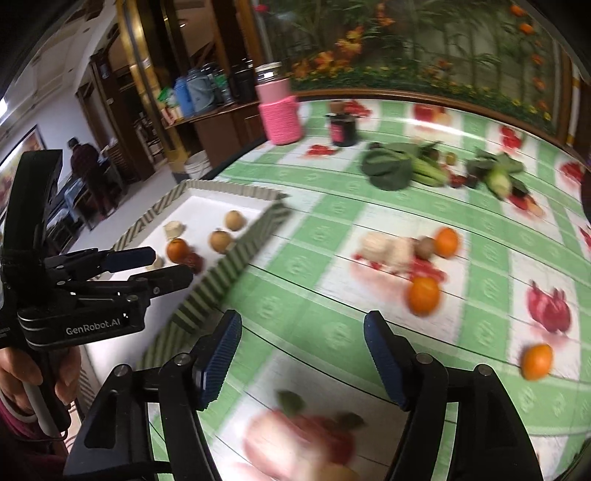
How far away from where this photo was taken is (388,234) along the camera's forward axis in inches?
9.12

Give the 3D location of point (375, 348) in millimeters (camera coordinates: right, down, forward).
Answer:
(34, 43, 94)

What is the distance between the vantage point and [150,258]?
0.609ft

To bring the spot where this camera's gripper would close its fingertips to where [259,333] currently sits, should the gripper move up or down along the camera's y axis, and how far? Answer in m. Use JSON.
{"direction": "down", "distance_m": 0.031}

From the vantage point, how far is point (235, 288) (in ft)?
0.728

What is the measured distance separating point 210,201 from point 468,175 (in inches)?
16.08

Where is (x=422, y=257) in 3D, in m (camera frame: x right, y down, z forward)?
(0.115, 0.002, 0.195)

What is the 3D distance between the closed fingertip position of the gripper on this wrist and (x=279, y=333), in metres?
0.064

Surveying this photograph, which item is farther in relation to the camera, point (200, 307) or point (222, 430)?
point (200, 307)

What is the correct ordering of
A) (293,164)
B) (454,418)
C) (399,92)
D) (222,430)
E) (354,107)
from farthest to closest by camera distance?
(399,92), (354,107), (293,164), (222,430), (454,418)

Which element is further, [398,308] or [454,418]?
[398,308]

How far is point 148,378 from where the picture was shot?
63mm

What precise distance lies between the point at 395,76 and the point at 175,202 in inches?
47.03

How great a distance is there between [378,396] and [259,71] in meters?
0.528

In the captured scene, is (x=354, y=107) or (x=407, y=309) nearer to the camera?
(x=407, y=309)

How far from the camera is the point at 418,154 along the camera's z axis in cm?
29.1

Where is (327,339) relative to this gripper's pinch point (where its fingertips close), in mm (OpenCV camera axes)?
(19, 31, 42)

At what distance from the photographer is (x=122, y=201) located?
2.570m

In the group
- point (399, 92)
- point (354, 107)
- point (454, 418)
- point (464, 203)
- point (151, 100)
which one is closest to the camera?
point (454, 418)

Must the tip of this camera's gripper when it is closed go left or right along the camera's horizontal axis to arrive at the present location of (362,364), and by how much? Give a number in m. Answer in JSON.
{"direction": "right", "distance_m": 0.044}

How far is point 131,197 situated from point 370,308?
11.737 feet

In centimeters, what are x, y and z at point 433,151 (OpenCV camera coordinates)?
(22.2, -17.3, 30.9)

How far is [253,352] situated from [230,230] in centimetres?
16.1

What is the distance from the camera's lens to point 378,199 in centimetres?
27.3

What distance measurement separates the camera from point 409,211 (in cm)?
24.9

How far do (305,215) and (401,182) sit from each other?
0.139 m

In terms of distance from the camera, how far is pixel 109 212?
8.008 ft
